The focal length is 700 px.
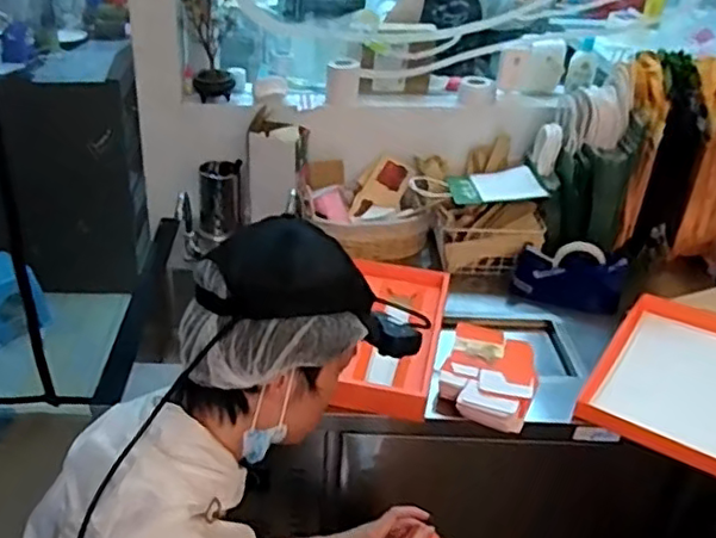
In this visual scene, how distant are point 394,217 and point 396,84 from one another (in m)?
0.337

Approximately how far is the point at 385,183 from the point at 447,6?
102.1 cm

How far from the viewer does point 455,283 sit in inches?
63.88

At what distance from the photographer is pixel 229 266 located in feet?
2.490

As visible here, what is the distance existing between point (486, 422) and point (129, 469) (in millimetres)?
651

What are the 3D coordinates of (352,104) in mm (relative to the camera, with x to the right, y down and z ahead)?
(-22, -399, 1751)

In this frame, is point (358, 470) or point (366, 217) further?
point (366, 217)

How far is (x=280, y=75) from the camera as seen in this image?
174.0cm

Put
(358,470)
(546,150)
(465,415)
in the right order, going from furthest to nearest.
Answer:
(546,150) → (358,470) → (465,415)

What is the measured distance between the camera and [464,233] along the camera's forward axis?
1.606m

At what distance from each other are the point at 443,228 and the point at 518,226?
17.6 cm

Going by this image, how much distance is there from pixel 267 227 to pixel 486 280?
93.3cm

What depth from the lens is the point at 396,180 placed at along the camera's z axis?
1.757 meters

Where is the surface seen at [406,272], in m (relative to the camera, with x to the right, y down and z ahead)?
(0.100, 0.009, 1.564)

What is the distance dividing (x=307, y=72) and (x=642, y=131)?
2.455ft

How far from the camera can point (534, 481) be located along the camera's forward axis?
173.2 cm

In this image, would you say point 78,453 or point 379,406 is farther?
point 379,406

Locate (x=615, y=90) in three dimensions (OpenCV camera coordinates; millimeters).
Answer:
(526, -371, 1586)

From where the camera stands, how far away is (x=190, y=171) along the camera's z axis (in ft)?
5.632

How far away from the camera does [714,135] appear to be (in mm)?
1535

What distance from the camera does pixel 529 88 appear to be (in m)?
1.793

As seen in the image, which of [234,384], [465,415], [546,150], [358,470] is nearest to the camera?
[234,384]
